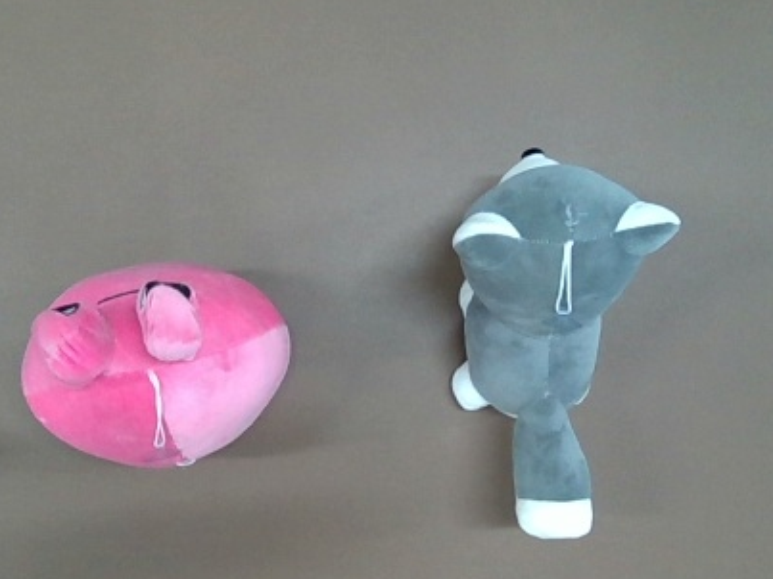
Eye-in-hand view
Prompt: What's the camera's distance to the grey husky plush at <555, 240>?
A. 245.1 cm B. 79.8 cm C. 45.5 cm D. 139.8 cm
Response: C. 45.5 cm

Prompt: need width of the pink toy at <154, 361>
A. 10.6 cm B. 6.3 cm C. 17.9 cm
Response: C. 17.9 cm

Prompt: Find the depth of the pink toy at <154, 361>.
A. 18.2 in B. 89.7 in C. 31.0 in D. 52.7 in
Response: A. 18.2 in

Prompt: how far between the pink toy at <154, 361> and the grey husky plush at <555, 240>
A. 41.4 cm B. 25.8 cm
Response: B. 25.8 cm

